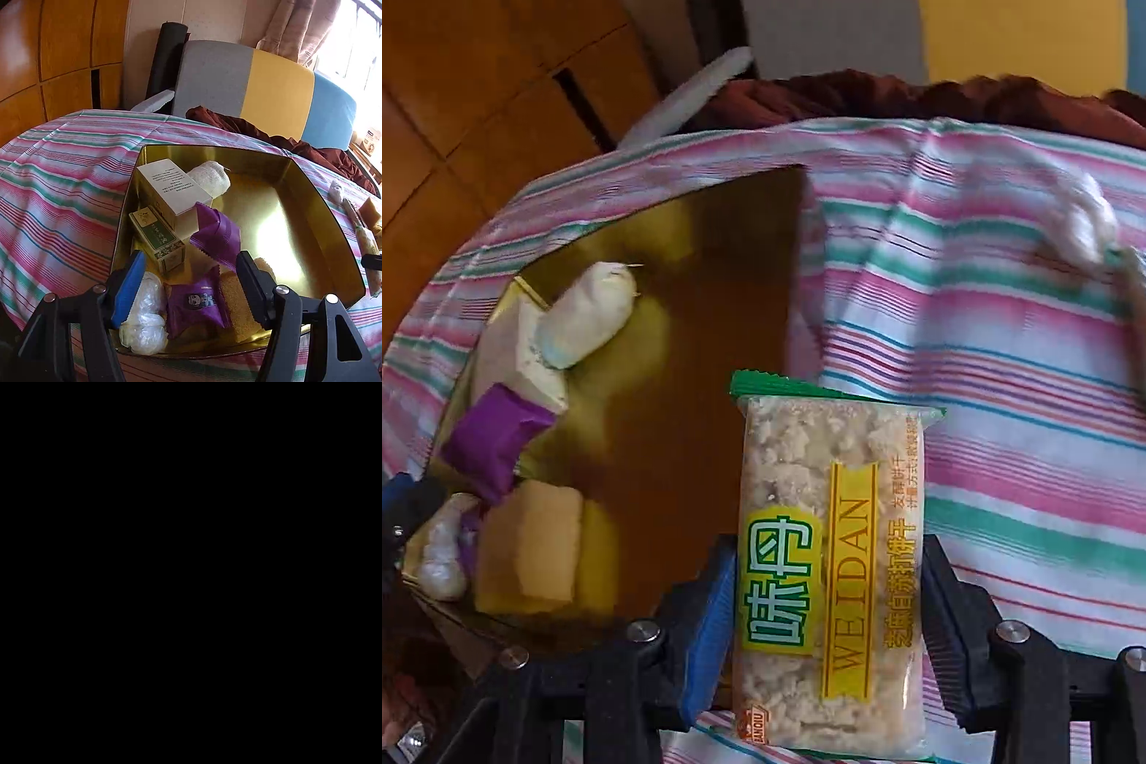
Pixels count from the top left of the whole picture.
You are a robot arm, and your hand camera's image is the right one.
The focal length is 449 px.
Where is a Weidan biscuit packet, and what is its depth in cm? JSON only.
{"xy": [831, 565], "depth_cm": 10.2}
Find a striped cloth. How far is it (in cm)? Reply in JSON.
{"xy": [1090, 573], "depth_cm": 16.7}
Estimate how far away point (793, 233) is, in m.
0.32
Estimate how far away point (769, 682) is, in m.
0.09
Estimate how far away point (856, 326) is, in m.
0.26
